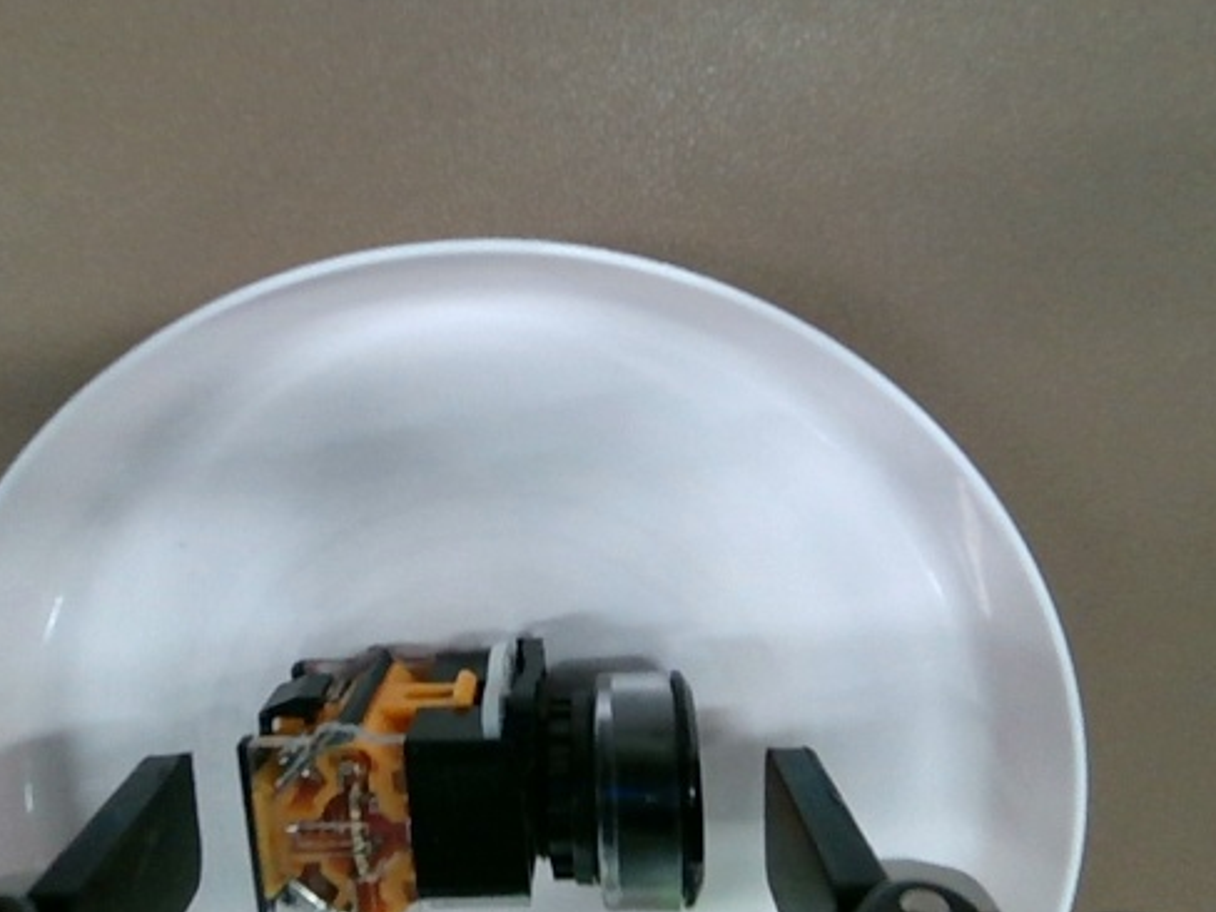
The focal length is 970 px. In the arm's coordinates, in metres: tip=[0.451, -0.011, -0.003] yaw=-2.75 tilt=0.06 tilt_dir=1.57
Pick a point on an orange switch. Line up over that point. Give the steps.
Orange switch: pixel (467, 791)
Spot straight below the gripper: (480, 768)
Offset right in the image ≈ 0.000 m
Offset up in the image ≈ 0.010 m, ignoring height (the point only appears below the landing spot because of the viewpoint)
Image right, in the arm's axes = (cos(yaw), sin(yaw)) = (cos(-2.75), sin(-2.75)) = (-0.924, -0.382)
Image up, in the arm's axes = (-sin(yaw), cos(yaw)) = (0.382, -0.924)
Move = offset right × image right + offset up × image up = 0.000 × (-0.924, -0.382) + 0.010 × (0.382, -0.924) = (0.004, -0.009) m
New position = tip + move = (0.451, -0.011) + (0.004, -0.009) = (0.455, -0.020) m
Distance to move = √(0.004² + (-0.009)²) = 0.010 m
Already lined up (within 0.02 m)? 0.010 < 0.02, so yes
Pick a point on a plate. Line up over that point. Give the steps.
Plate: pixel (487, 487)
Spot straight below the gripper: (480, 768)
Offset right in the image ≈ 0.002 m
Offset up in the image ≈ 0.049 m
Image right, in the arm's axes = (cos(yaw), sin(yaw)) = (cos(-2.75), sin(-2.75)) = (-0.924, -0.382)
Image up, in the arm's axes = (-sin(yaw), cos(yaw)) = (0.382, -0.924)
Move = offset right × image right + offset up × image up = 0.002 × (-0.924, -0.382) + 0.049 × (0.382, -0.924) = (0.017, -0.046) m
New position = tip + move = (0.451, -0.011) + (0.017, -0.046) = (0.468, -0.057) m
Distance to move = √(0.017² + (-0.046)²) = 0.049 m
Already lined up (within 0.02 m)? 0.049 ≥ 0.02, so no
